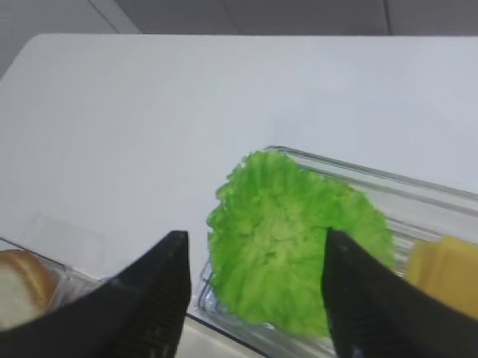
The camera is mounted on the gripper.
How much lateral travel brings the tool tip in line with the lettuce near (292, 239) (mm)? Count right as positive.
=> 27
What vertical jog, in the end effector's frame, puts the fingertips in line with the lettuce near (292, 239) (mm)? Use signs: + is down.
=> 78
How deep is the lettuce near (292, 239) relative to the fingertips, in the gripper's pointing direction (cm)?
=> 14.3
